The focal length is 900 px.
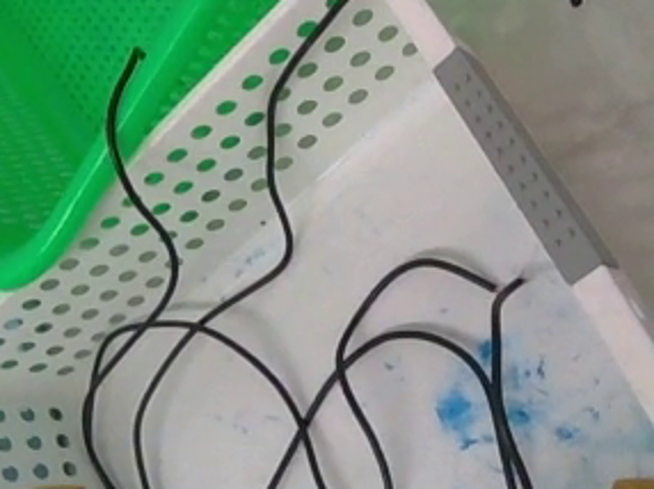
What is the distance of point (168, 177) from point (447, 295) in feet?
0.394

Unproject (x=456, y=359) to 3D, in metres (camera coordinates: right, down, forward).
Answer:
(0.048, 0.043, 0.340)

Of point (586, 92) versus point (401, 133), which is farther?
point (401, 133)

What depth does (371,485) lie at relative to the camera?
0.353 metres

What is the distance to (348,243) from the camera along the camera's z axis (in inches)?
14.89

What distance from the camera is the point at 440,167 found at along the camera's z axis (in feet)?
1.171

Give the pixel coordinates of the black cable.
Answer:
(302,423)

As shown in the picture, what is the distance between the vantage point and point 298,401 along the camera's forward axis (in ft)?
1.253

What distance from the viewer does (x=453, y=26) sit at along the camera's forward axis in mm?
366

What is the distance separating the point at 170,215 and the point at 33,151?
0.142 m

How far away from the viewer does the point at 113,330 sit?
43.7 cm

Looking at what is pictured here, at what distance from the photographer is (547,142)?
33.1 centimetres

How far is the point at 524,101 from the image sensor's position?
0.340 metres

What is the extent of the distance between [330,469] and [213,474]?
0.065 metres

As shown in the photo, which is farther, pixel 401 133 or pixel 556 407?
pixel 401 133

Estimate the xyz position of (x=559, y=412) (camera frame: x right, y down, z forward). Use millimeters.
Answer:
(80, 57, 312)

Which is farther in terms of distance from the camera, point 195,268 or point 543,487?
point 195,268

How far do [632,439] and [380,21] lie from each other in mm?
170
